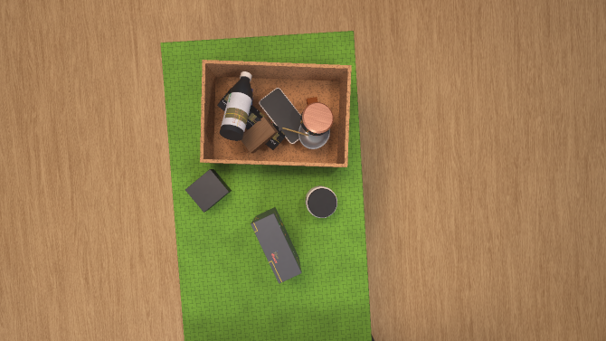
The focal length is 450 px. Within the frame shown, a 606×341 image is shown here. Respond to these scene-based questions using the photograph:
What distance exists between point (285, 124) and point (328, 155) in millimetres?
163

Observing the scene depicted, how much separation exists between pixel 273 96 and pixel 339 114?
19.8 centimetres

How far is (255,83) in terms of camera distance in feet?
4.37

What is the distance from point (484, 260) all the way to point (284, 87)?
1390 mm

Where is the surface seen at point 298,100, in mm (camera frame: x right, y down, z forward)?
(-15, -204, 1337)

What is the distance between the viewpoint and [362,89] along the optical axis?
2120 mm

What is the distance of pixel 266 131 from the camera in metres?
1.23

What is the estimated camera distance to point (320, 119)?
1202mm

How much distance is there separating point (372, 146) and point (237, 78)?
3.140 feet

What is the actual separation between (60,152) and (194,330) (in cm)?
122.0

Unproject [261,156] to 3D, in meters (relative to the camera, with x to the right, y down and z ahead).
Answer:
(-0.121, -0.043, 1.333)

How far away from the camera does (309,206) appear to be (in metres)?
1.25

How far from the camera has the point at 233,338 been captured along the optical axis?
133.5 cm

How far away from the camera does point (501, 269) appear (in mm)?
2149

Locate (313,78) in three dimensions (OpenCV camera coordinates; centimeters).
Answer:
(2.9, -26.4, 131.0)

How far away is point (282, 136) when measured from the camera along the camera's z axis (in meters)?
1.26

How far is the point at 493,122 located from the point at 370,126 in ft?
1.89

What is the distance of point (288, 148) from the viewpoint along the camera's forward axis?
1336 mm
